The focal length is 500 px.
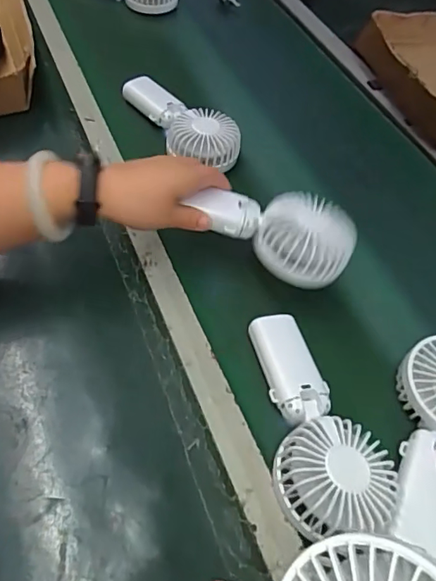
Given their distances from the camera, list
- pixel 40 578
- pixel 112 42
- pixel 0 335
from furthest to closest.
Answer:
pixel 112 42, pixel 0 335, pixel 40 578

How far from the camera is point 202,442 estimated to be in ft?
1.377

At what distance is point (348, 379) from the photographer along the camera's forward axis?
1.646 feet

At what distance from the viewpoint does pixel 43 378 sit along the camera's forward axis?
0.424 m

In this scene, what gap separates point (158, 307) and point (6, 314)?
5.59 inches

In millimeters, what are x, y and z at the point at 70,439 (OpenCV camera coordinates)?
(-118, 115, 403)

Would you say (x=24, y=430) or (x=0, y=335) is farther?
(x=0, y=335)

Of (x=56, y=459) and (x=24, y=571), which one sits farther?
(x=56, y=459)

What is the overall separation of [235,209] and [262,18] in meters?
0.538

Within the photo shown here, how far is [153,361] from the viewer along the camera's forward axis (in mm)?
447

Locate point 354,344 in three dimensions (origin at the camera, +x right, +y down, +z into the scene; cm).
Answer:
(12.6, 4.8, 50.4)

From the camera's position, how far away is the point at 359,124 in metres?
0.767

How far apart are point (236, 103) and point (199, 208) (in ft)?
1.578

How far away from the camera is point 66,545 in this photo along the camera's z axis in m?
0.369

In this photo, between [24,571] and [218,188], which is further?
[218,188]

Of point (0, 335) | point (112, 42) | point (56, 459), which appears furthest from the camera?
point (112, 42)

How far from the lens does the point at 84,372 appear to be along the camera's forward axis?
1.427 feet

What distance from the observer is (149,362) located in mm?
445

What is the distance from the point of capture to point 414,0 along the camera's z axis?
0.982 metres

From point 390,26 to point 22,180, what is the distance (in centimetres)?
70.1

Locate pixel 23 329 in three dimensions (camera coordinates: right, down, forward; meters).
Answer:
(-0.178, 0.034, 0.449)

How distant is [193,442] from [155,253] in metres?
0.193

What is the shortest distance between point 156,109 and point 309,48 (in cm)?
36.2
